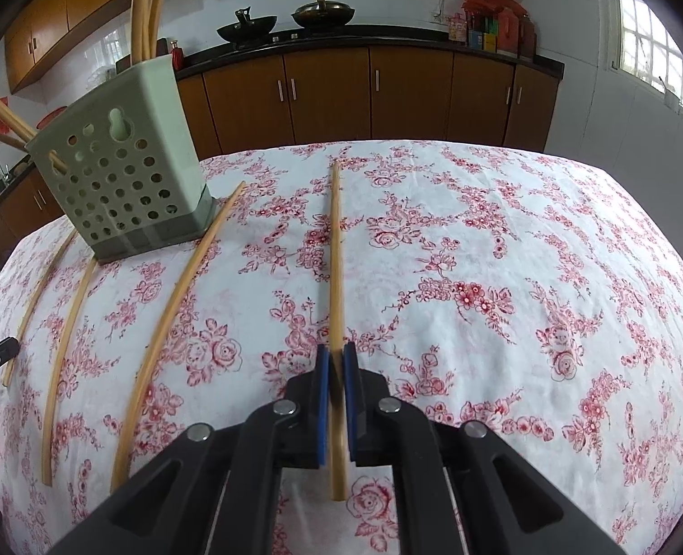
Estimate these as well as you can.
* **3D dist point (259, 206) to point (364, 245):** 10.0 centimeters
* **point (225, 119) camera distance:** 108.9 centimeters
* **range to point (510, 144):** 130.3 centimeters
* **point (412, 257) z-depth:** 17.5 centimeters
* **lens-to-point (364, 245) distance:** 18.4 centimeters
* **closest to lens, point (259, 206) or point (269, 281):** point (269, 281)
